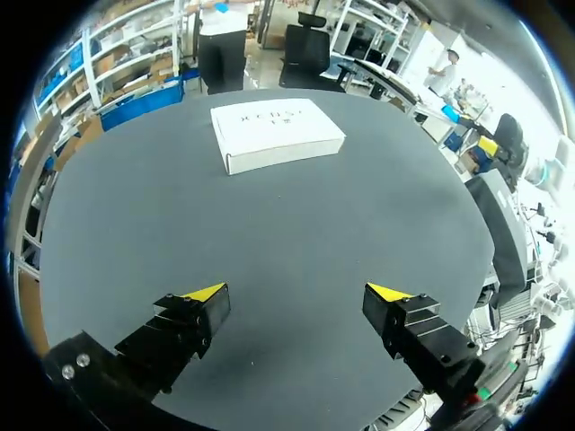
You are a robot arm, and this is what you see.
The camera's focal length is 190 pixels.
Input: Camera-to-spot at pixel (330, 301) range? I need it in cm. Round it. Spell it out.
Output: twenty-one centimetres
Input: Tell me which of the spot at pixel (201, 347) and the spot at pixel (400, 241) is more distant from the lens.
Output: the spot at pixel (400, 241)
Input: Is the spot at pixel (317, 288) in excess of 40 centimetres from the lens? Reply YES or NO.
Output: NO
Input: Depth reading at the spot at pixel (205, 277)? I need it in cm. Round it. Spell it out.
Output: nineteen centimetres
Input: I want to know how far the spot at pixel (225, 189) is from the camera. I need it in cm. Round it. Spell it out.
Output: twenty-five centimetres
Input: How far away from the viewer does the spot at pixel (392, 101) sit? I need it in cm. Round it. Spell it out.
Output: one hundred fifty-three centimetres
Input: Tell me the distance between the spot at pixel (317, 288) and the spot at pixel (225, 189). I need it in cm. Round it. Spell it out.
Output: eighteen centimetres
